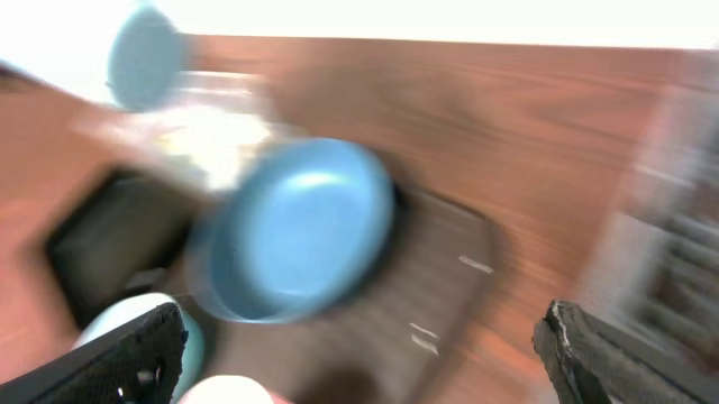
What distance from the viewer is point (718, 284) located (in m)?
0.22

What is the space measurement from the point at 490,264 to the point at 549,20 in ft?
0.94

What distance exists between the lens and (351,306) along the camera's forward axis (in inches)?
12.85

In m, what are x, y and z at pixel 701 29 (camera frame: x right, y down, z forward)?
(0.311, -0.154, 0.327)

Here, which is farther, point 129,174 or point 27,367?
point 129,174

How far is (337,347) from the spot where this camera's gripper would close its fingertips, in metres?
0.23

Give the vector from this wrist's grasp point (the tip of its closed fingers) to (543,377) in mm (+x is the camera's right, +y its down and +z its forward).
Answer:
(126, 85, 148)

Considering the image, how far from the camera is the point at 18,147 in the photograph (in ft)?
3.09

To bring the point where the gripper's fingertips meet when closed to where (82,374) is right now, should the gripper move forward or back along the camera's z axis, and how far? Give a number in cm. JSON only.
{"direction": "back", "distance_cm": 3.3}

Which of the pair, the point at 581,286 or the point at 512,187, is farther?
the point at 512,187

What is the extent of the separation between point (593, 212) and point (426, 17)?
1.102 feet

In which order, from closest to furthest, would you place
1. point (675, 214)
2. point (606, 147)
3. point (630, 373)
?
point (630, 373) → point (675, 214) → point (606, 147)

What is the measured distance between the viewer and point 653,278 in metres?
0.24

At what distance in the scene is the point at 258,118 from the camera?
55.4 centimetres

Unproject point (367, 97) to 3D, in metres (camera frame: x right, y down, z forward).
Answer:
(0.016, -0.140, 0.495)

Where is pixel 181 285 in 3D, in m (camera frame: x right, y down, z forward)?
(-0.206, 0.101, 0.428)

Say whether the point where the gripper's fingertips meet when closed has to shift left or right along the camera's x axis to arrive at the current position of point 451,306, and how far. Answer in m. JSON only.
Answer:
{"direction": "right", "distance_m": 0.076}

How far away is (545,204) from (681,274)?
101 mm

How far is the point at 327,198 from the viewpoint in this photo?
0.41 metres

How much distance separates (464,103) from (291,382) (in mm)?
337

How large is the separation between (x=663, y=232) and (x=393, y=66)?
372mm

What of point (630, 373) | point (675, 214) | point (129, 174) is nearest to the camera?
point (630, 373)

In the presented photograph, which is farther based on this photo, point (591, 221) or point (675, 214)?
point (591, 221)

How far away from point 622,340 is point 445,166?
1.033 feet

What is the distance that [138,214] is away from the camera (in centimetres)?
55.2

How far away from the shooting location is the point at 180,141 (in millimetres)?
602

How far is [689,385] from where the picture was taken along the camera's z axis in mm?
58
